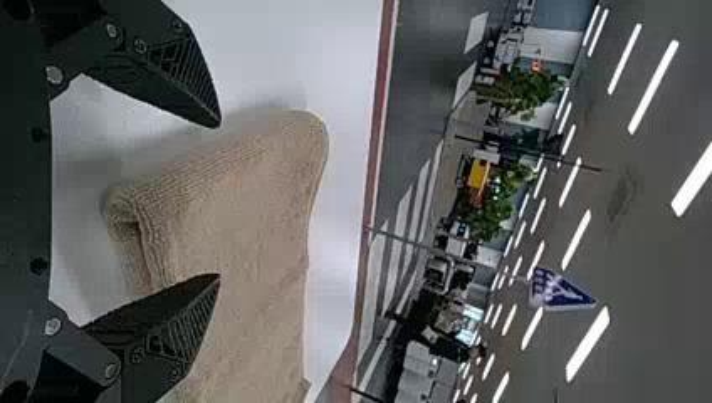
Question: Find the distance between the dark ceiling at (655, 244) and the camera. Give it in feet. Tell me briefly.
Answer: About 12.1 feet.

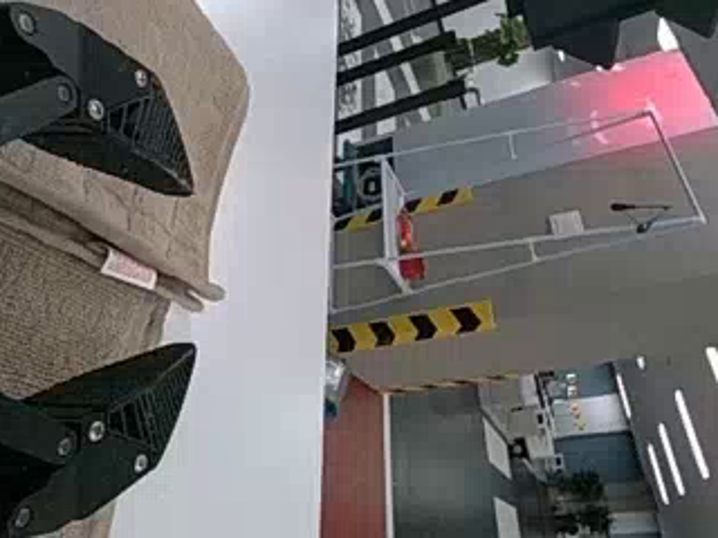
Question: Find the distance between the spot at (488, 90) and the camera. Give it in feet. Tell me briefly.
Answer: About 31.1 feet.

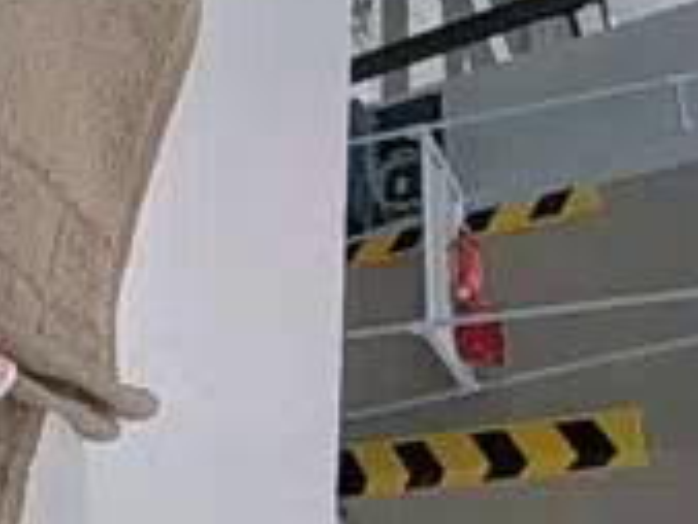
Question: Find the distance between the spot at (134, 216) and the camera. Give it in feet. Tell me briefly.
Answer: About 1.0 feet.

